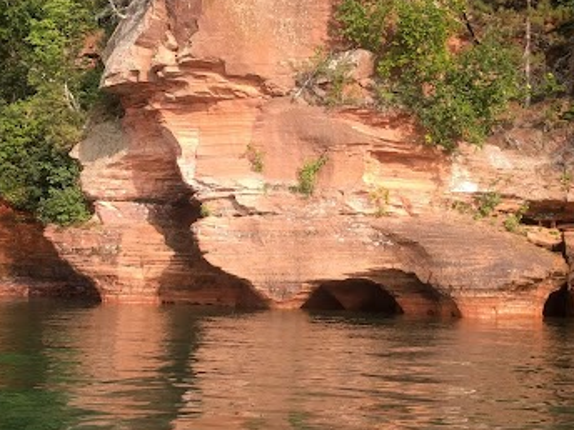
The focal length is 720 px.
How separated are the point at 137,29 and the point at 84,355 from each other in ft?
36.4

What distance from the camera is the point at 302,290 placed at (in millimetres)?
16409

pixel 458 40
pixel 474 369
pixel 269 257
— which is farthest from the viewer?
pixel 458 40

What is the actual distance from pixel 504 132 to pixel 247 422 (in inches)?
567

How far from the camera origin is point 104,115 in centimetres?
1981

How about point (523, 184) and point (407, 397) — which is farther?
point (523, 184)

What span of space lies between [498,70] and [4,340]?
42.5ft

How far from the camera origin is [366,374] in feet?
24.8

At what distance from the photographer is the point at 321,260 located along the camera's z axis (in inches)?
641

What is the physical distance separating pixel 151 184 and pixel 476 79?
8300 mm

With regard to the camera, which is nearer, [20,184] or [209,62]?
[209,62]

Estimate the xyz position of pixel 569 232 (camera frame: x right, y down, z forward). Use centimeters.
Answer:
(638, 45, 1735)

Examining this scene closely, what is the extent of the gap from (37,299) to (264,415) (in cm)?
1642

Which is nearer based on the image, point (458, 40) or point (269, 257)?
point (269, 257)

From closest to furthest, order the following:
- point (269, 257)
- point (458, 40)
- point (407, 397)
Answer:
point (407, 397), point (269, 257), point (458, 40)

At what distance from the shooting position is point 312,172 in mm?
16824

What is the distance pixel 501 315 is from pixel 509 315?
177 millimetres

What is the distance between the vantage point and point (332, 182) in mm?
16760

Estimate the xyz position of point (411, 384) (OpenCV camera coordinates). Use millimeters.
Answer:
(1199, 1650, 7064)

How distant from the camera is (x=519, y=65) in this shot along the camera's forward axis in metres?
19.6

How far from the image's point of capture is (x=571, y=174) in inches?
676

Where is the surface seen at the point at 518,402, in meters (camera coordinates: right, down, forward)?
(1.99, 1.64, 6.41)

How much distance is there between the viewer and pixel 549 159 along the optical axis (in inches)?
688
